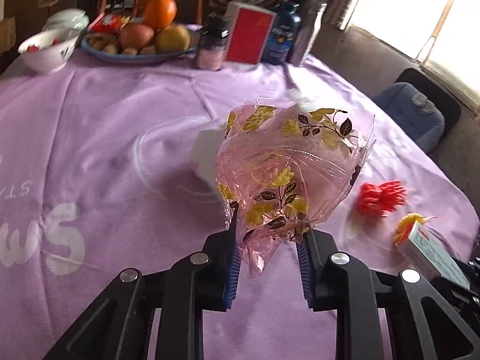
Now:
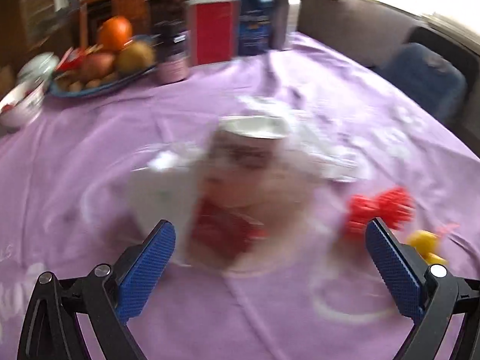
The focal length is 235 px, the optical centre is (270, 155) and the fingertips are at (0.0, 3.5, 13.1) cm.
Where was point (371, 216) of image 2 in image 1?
[378, 197]
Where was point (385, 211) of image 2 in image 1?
[387, 194]
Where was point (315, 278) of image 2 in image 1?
[341, 237]
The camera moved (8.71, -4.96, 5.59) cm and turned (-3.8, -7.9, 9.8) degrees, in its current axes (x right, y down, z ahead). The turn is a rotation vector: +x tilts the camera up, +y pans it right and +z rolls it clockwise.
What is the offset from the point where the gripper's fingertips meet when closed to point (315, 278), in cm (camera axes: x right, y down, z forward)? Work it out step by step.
Match in image 1: (341, 237)
Lens distortion: large, but it has little effect on this depth
With the camera's turn undone = (341, 237) rotated by (3.8, 7.9, -9.8) degrees = (389, 208)
Disparity in x = 389 - 315 = 74 px
Pixels from centre = 389 - 270 = 119 px
Depth = (focal length · move right - pixels from centre · move ahead) / disparity = (235 · 8.71 - 119 · 5.59) / 74 = (2046.85 - 665.21) / 74 = 1381.64 / 74 = 18.7 cm
Right of the camera ≈ 4.0 cm
Down from the camera ≈ 11.1 cm
Offset = (right, down, depth) - fingertips = (4.0, 11.1, 18.7) - (0.0, 3.5, 13.1) = (4.0, 7.6, 5.6) cm
Between the fingers? no
